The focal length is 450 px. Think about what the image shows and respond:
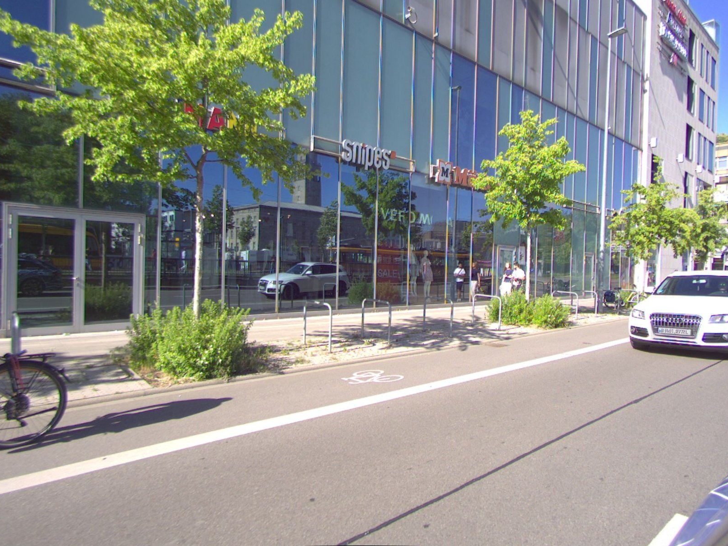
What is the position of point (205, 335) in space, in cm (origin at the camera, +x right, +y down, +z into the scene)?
(-223, 85, 638)

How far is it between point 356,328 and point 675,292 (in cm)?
692

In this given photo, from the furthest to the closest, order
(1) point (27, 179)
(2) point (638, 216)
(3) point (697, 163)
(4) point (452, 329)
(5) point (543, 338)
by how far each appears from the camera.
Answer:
(3) point (697, 163), (2) point (638, 216), (4) point (452, 329), (5) point (543, 338), (1) point (27, 179)

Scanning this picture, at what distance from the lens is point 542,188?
13.1 metres

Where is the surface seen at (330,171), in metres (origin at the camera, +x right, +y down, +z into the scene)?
(-0.61, -1.80, 8.28)

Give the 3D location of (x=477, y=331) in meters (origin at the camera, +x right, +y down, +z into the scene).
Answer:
(2.79, 1.38, 11.12)

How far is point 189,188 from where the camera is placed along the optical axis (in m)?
12.6

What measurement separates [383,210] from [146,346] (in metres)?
11.9

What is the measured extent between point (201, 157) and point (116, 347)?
9.98ft

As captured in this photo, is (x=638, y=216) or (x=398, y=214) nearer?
(x=398, y=214)

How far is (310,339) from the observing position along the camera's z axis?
358 inches

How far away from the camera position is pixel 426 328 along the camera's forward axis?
36.5 feet

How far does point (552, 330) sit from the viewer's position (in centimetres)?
1210

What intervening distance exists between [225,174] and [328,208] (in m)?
27.2

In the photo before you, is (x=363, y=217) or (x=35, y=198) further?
(x=363, y=217)

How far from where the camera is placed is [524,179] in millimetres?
13448

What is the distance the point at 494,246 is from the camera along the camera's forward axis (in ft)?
60.3

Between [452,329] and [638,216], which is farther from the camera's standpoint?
[638,216]

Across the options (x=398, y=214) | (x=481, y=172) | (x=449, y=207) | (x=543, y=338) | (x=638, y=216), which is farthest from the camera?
(x=638, y=216)

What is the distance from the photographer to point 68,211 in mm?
8890

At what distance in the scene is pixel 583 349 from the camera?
356 inches

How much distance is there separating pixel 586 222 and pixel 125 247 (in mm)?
22210

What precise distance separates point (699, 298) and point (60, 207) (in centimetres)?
1246
